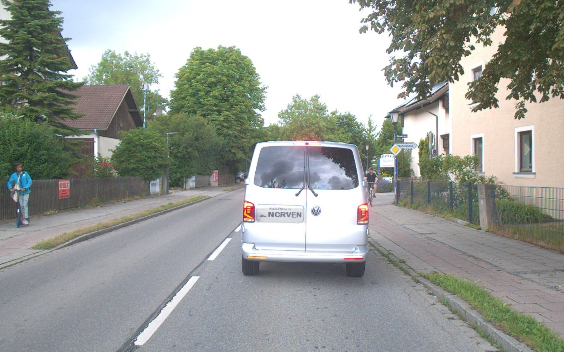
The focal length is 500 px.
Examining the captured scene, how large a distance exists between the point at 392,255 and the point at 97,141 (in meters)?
36.7

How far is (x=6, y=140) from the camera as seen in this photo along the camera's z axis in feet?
53.4

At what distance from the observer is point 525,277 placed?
7111 millimetres

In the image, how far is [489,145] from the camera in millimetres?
19894

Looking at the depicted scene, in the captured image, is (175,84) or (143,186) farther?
(175,84)

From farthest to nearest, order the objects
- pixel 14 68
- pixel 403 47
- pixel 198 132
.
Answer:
pixel 198 132 → pixel 14 68 → pixel 403 47

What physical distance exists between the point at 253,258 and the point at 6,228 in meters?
8.81

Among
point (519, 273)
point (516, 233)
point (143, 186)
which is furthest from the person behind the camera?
point (143, 186)

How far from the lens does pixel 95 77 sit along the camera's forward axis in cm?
5081

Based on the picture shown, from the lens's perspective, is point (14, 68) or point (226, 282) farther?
point (14, 68)

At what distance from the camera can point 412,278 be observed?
744 centimetres

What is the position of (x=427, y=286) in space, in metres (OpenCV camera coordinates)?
(2.03, 1.46, 6.96)

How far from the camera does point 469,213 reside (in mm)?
14248

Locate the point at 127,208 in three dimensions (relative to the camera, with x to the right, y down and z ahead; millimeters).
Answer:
(-5985, 1220, 19612)

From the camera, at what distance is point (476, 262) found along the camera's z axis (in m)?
8.48

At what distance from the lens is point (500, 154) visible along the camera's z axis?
1892 centimetres

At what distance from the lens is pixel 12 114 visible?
58.4ft

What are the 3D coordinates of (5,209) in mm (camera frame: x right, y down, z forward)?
(-7543, 866, 13906)

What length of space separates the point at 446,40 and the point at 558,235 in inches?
221

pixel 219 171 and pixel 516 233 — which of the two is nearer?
pixel 516 233

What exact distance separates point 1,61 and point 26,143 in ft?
24.3

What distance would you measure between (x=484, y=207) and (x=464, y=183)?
14.0ft

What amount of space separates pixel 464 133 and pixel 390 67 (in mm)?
14210
